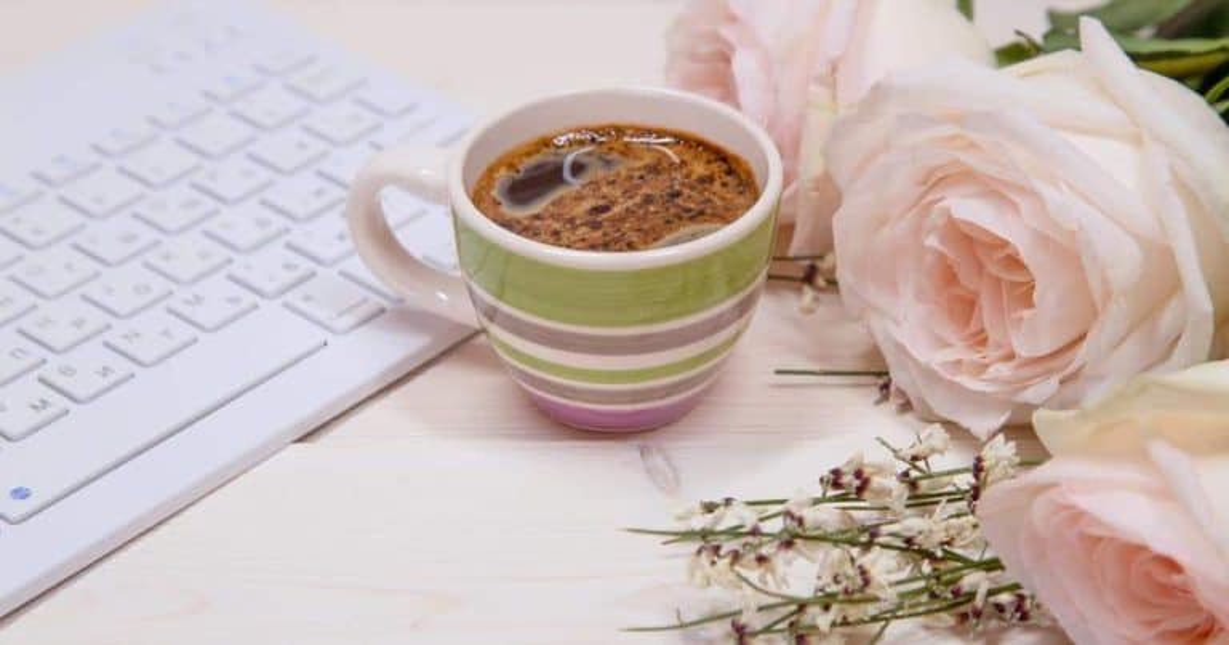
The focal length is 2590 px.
If you measured straight from the coffee crema at (616,188) to the cup handle at (386,244) with a ruler, what would you get? Use cm. Digits only. 5.2
What margin of depth does the striped mug at (584,296) have over the surface at (1172,544)? Use cm. Digits only. 6.5
please estimate depth for the coffee crema at (616,188)
Use cm. Digits only. 52.8
I wonder if the surface at (284,79) is further away from the camera than the keyboard key at (333,304). (yes/no) Yes.
I'd like the distance from the camera to the cup handle at (386,244). Use cm. Digits only. 54.4
Judging by depth only, is the surface at (93,106) nearer to the viewer than the cup rim at (621,258)? (yes/no) No.
